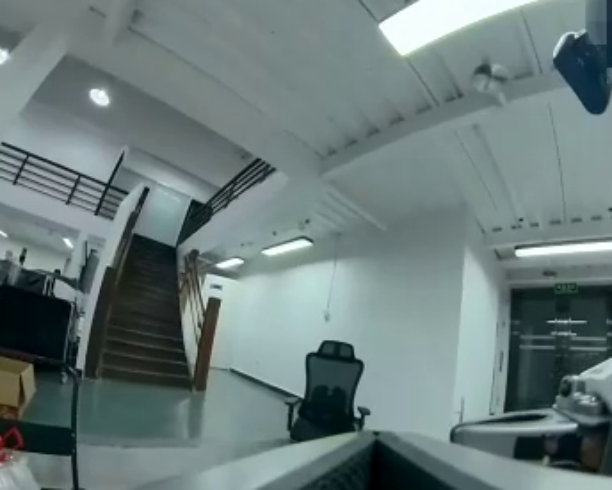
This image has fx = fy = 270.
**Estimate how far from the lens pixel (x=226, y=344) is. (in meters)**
5.627 m

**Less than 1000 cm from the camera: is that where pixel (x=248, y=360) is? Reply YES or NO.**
YES

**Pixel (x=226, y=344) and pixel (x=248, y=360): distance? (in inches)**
36.4 in

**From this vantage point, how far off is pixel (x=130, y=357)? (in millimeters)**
3265 mm

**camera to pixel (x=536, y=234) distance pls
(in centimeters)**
244.2 cm

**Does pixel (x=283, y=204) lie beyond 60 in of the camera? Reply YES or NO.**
YES

